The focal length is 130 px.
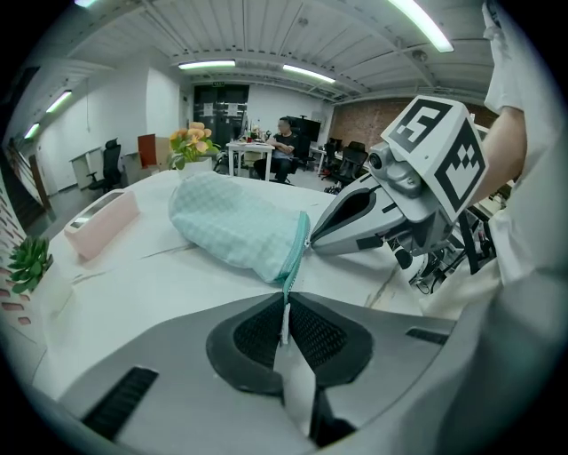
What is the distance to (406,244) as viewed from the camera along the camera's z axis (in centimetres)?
11.0

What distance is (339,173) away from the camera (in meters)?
2.453

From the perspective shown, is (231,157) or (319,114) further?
(319,114)

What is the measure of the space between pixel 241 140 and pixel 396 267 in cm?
220.7

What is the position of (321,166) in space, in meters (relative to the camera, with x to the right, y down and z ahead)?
(1.107, -1.827, 3.765)

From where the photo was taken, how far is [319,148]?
12.733ft

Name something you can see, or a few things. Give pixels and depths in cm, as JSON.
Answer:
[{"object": "pouch", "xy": [234, 227], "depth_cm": 14.6}]

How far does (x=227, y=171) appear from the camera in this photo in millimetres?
2579

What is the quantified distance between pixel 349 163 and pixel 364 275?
108.24 inches

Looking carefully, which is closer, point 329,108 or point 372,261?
point 372,261

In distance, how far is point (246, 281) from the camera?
4.97 inches

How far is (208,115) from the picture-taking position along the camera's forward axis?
3.186 meters

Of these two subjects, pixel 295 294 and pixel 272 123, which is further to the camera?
pixel 272 123

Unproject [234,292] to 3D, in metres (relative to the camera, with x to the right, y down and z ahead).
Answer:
(-0.047, 0.062, 0.114)

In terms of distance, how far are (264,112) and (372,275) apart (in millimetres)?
5041

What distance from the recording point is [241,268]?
5.38 inches

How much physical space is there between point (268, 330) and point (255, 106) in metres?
5.139

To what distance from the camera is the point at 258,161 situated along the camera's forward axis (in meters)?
1.809
